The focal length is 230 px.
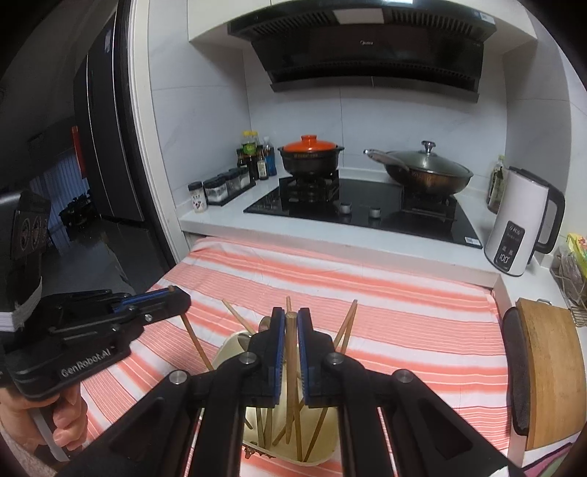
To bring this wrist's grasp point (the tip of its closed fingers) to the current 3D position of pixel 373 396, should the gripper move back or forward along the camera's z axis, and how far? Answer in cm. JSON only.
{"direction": "back", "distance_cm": 7.2}

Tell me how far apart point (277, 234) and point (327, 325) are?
0.937ft

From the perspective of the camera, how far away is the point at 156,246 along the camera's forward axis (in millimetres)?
828

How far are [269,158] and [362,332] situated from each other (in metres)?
0.924

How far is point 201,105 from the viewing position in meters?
0.716

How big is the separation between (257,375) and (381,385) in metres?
0.044

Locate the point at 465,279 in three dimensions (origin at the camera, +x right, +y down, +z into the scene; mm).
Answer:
(420, 62, 416)

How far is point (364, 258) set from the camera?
0.513m

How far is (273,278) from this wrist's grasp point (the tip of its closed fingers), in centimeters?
40.0

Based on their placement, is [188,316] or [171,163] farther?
[171,163]

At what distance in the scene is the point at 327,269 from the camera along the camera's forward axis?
517mm

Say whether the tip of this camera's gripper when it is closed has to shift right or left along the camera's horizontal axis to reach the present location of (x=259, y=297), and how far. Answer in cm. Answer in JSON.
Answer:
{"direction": "left", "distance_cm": 6.6}

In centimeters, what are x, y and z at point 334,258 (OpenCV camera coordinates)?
(10.8, 1.3, 54.1)

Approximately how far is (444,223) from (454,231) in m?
0.046

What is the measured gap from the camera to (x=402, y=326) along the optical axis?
14.55 inches

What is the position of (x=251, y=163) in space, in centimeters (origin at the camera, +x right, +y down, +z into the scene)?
(-18.3, -43.2, 100.7)

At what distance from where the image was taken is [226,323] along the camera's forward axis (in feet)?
1.390

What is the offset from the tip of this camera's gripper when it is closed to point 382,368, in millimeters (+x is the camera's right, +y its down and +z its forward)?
(148, 150, 180)

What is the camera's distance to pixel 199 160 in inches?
31.20

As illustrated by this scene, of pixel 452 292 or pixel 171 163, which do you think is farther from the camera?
pixel 171 163

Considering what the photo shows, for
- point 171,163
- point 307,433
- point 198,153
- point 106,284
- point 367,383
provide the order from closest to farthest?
point 367,383 < point 307,433 < point 171,163 < point 198,153 < point 106,284

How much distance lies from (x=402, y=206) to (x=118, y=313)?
735mm

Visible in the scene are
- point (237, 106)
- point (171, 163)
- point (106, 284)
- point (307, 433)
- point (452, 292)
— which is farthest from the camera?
point (106, 284)

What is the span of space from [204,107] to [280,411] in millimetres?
1003

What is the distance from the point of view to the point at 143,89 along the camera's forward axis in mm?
463

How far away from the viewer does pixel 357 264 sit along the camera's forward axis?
0.515 metres

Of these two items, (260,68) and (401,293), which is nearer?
(401,293)
